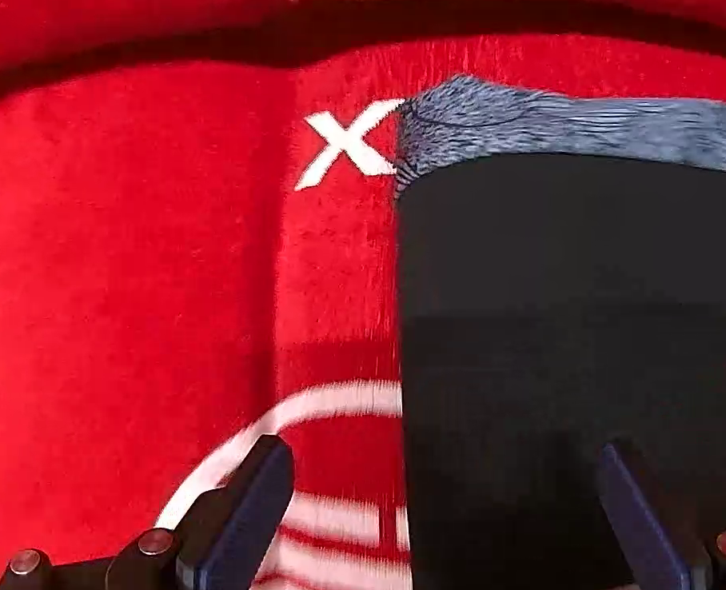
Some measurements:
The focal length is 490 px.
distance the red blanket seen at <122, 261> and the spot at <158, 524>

Around 0.146 meters.

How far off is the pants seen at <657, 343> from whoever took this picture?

Somewhere near 0.153 meters.

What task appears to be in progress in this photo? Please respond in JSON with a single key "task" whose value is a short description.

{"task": "handling or folding fabric items with a gripper"}

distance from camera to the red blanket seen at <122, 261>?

0.265 meters from the camera.

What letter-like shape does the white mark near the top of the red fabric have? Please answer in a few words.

An X shape

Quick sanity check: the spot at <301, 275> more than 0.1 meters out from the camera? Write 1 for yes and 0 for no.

1

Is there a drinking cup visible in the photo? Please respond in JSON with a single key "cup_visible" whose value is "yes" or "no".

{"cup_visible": "no"}

